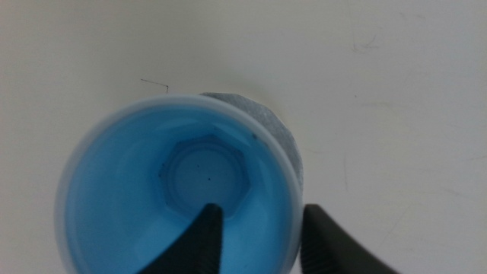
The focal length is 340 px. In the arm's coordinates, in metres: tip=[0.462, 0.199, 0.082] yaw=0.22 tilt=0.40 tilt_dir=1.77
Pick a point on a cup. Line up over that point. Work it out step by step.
Cup: at (137, 183)
Where the gripper would land: (257, 223)
Offset right in the picture: about -0.047 m
Offset up in the picture: about 0.016 m
Picture right, in the arm's axes = (cos(yaw), sin(yaw)) = (cos(0.22), sin(0.22)) = (0.976, 0.218)
Picture up, in the arm's axes = (-sin(yaw), cos(yaw)) = (-0.218, 0.976)
Move = offset right * picture right + offset up * picture up = -0.047 * (0.976, 0.218) + 0.016 * (-0.218, 0.976) = (-0.049, 0.005) m
Target = tip + move = (0.462, 0.199) + (-0.049, 0.005) = (0.413, 0.204) m
Distance to move = sqrt((-0.049)^2 + 0.005^2) = 0.049 m
Lined up before the move (within 0.02 m)? 0.049 >= 0.02, so no
